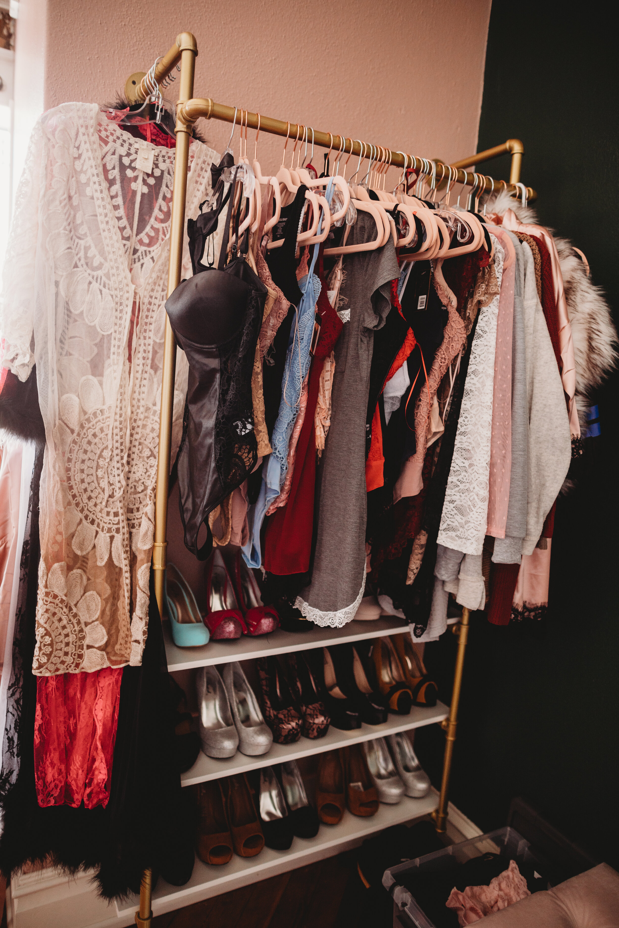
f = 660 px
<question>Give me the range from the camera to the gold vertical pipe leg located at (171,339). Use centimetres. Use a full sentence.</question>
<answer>The camera is separated from the gold vertical pipe leg located at (171,339) by 114.8 cm.</answer>
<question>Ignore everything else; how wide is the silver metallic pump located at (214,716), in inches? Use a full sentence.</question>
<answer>The real width of the silver metallic pump located at (214,716) is roughly 3.0 in.</answer>
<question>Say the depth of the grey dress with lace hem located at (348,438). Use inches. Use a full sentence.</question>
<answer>From where the picture was taken, the grey dress with lace hem located at (348,438) is about 47.7 in away.</answer>
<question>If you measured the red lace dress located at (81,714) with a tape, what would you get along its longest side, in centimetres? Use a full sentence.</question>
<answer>In real life, the red lace dress located at (81,714) is about 126.0 cm long.</answer>
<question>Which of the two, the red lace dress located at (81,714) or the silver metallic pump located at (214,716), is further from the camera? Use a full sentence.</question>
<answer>Of the red lace dress located at (81,714) and the silver metallic pump located at (214,716), the more distant from the viewpoint is the silver metallic pump.</answer>
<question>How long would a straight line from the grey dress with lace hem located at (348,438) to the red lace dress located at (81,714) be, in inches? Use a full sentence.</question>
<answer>The Euclidean distance from the grey dress with lace hem located at (348,438) to the red lace dress located at (81,714) measures 28.2 in.</answer>
